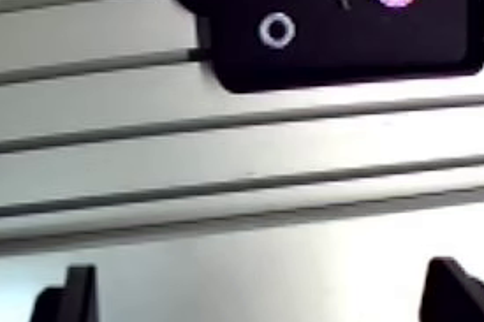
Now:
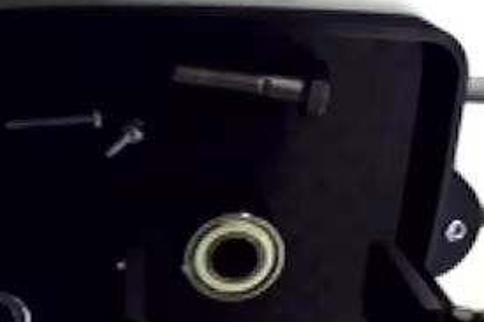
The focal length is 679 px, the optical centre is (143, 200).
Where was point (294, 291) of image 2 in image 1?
[423, 9]
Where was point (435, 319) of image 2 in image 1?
on the gripper
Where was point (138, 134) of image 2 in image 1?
out of view
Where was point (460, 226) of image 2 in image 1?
out of view
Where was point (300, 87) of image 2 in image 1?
out of view
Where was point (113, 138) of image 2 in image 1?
out of view
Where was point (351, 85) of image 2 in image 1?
out of view
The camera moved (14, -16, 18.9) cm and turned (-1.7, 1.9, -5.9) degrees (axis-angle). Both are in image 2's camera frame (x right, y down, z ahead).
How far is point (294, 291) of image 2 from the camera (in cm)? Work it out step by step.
In image 1: (423, 9)
Lens distortion: too large to triangulate
Estimated depth ≈ 24.6 cm
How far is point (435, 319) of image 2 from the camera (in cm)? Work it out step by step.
In image 1: it moves with the camera, so can't triangulate
Estimated depth ≈ 13.4 cm
